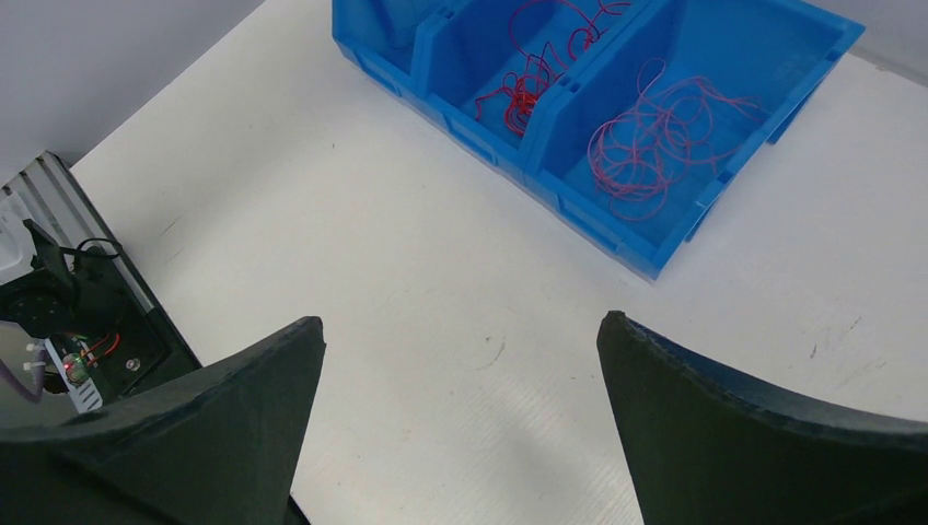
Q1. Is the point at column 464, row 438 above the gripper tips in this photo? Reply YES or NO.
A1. NO

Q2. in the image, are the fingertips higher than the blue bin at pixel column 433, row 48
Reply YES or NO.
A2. NO

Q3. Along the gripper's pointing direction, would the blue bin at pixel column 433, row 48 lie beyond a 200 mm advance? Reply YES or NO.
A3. YES

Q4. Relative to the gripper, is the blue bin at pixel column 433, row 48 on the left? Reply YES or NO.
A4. YES

